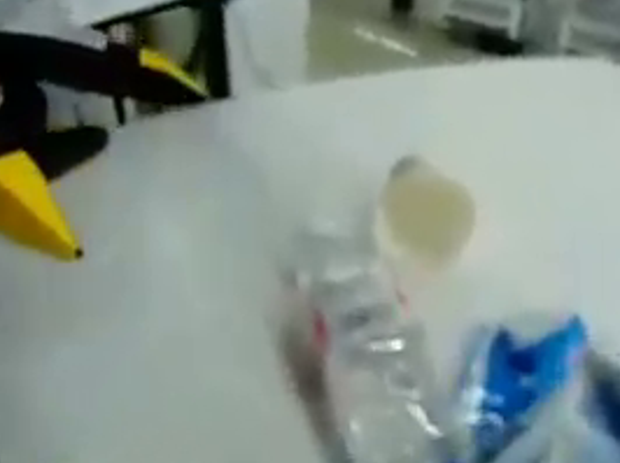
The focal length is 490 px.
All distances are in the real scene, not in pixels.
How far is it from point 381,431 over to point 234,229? about 0.207 m
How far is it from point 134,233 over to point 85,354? about 0.125 m
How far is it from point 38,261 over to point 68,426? about 0.166 m
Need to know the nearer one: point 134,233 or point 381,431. point 381,431
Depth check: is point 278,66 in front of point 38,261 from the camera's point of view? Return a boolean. false
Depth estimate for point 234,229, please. about 0.386 m
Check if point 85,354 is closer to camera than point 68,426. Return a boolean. false
